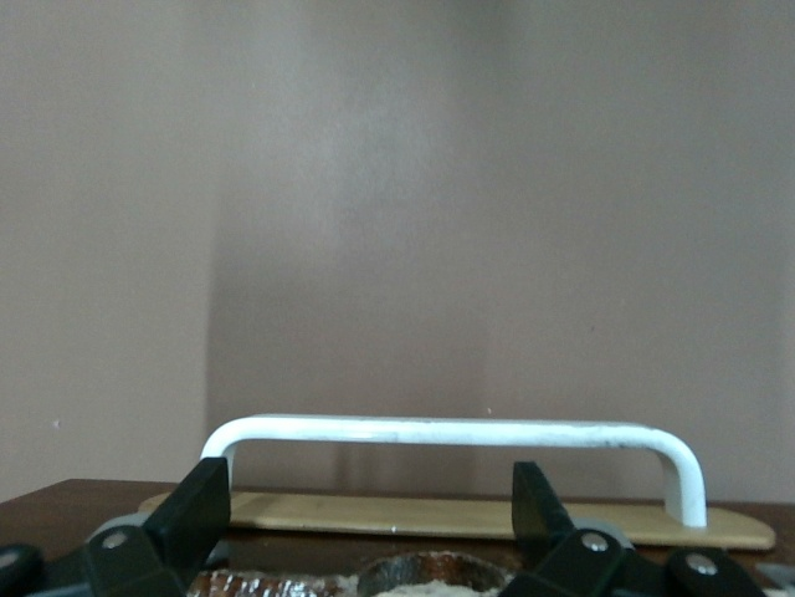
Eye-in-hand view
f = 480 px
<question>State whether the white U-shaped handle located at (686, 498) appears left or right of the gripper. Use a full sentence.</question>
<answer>To bring the tool in line with the white U-shaped handle located at (686, 498), nudge it right.</answer>
